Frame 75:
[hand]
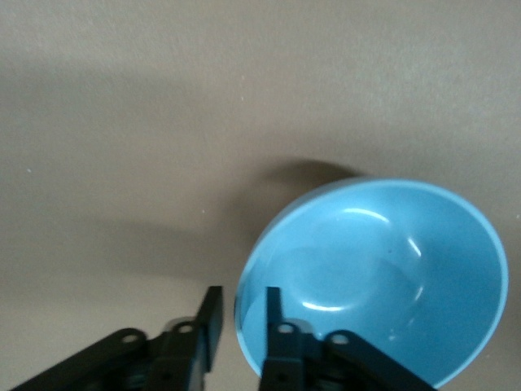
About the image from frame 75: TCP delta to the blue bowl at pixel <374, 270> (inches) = right 3.0, up 0.7 and forward 1.0
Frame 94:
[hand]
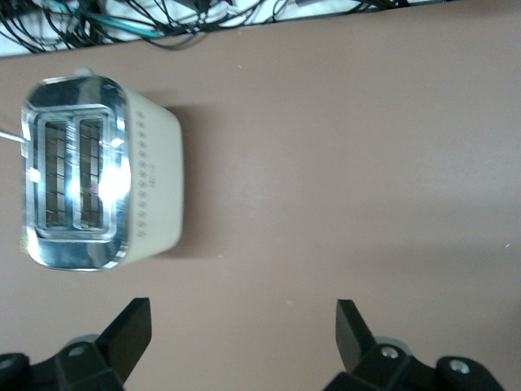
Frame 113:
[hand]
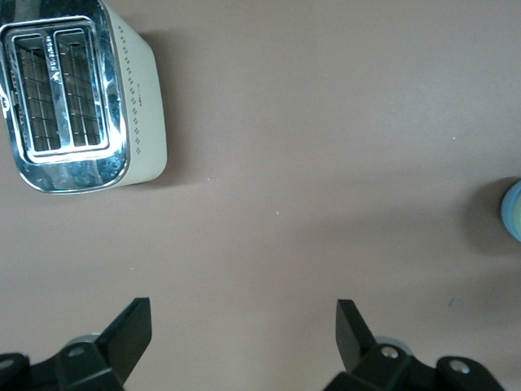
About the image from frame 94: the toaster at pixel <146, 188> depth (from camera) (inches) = 16.8
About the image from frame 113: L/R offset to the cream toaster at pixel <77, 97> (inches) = left 9.3
